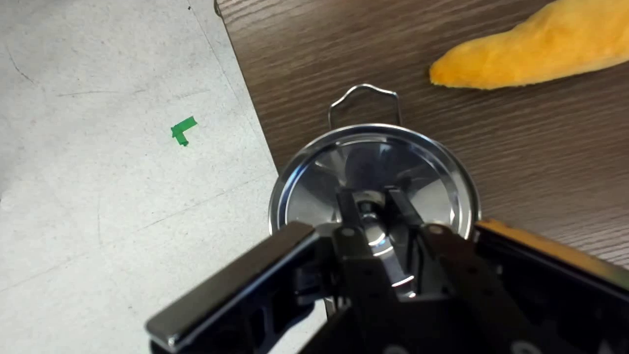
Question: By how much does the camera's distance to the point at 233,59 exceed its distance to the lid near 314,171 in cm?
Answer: Around 69.9 centimetres.

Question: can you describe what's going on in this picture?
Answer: a dark gripper is reaching over a round, shiny metal lid, with its fingers around the knob in the middle. the lid is over the edge between a brown wood-grain surface and a scuffed, pale one. a long orange-yellow object lies at the upper right, and there's a bit of green tape on the left.

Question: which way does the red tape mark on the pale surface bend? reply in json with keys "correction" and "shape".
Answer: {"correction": "the tape mark is green, not red", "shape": "a small bent corner, like an l"}

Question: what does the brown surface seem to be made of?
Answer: it looks like wood, or something with a wood-grain finish.

